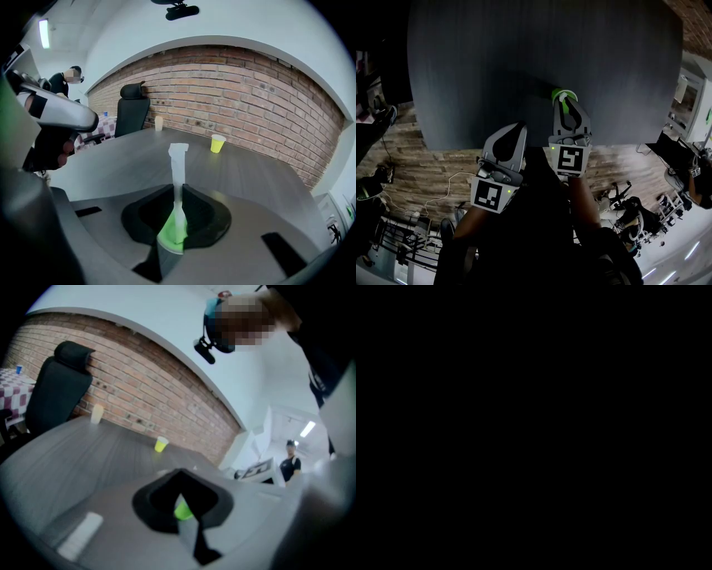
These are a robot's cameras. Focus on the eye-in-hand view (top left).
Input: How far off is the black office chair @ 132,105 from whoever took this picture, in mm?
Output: 666
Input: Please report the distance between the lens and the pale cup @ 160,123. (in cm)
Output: 58.5
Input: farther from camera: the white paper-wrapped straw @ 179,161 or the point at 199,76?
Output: point at 199,76
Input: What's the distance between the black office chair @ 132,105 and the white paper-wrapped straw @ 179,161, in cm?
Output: 77.9
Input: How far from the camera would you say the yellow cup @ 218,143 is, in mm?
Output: 364
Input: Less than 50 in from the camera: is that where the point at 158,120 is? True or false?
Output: True.
